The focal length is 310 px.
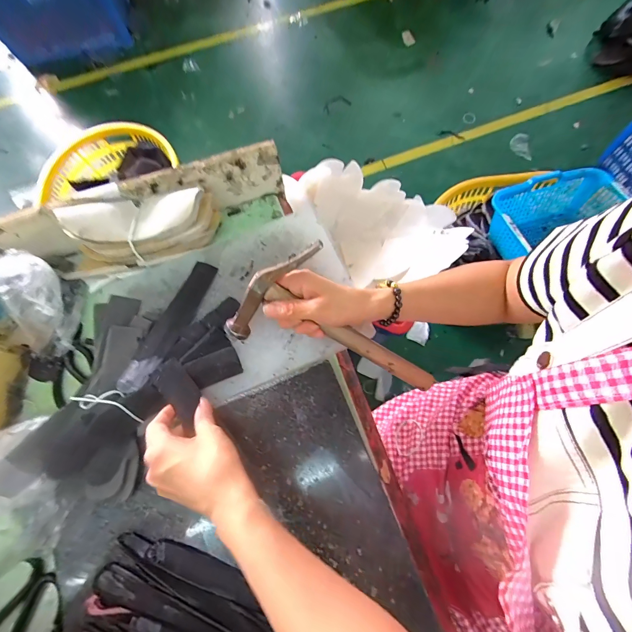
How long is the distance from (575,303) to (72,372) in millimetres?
529

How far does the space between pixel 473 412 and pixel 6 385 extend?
591 millimetres

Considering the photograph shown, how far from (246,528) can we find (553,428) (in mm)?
241

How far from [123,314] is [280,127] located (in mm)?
1481

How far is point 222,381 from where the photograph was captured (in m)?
0.362

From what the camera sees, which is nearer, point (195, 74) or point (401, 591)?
point (401, 591)

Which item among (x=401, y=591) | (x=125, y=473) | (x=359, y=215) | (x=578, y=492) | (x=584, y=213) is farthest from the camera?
(x=584, y=213)

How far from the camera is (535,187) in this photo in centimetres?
91.2

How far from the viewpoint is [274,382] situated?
36.2 cm

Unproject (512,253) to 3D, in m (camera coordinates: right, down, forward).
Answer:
(0.553, -0.175, 0.875)

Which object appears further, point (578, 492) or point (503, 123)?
point (503, 123)

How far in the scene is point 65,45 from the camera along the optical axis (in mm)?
1424

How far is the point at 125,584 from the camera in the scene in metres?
0.300

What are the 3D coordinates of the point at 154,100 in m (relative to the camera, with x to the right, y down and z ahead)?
(-0.770, -1.025, 1.479)

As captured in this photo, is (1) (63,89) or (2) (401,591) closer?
(2) (401,591)

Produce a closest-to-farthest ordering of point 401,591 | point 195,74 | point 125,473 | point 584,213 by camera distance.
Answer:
point 401,591 → point 125,473 → point 584,213 → point 195,74

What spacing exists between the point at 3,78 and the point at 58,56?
0.348m

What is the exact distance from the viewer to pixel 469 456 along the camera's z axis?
0.382 m

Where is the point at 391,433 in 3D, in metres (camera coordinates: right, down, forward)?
(0.113, 0.175, 0.466)

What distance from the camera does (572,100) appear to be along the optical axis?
1524 mm

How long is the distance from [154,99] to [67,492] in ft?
5.779

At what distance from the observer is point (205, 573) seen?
30.5 centimetres

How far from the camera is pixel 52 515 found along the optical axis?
1.021 ft
